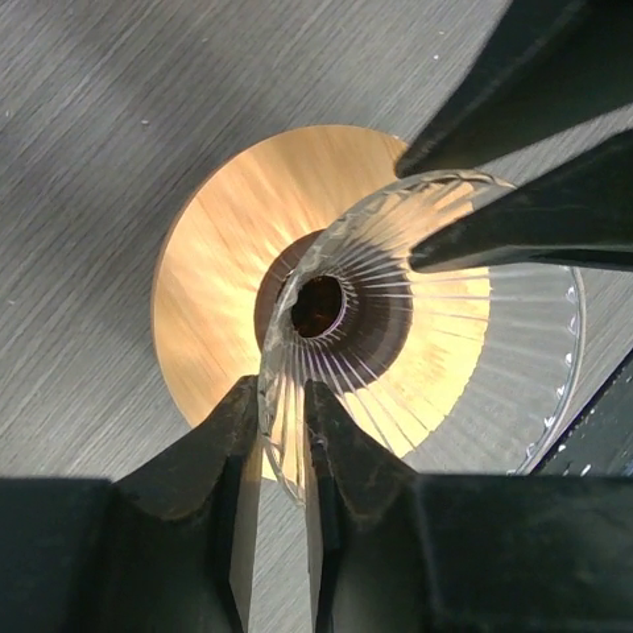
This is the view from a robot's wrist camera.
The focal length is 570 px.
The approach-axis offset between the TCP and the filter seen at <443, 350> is 1.3 inches.
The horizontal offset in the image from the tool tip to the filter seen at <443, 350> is 2.1 inches right.
